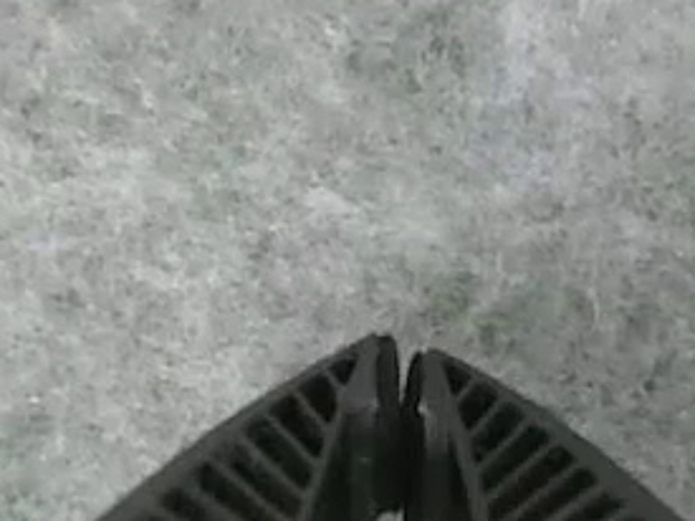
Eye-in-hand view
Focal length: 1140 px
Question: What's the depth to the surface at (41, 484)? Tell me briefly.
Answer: 5.7 inches from the camera.

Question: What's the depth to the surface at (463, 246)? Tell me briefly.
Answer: 5.9 inches from the camera.

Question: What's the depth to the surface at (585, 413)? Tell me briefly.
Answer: 5.8 inches from the camera.

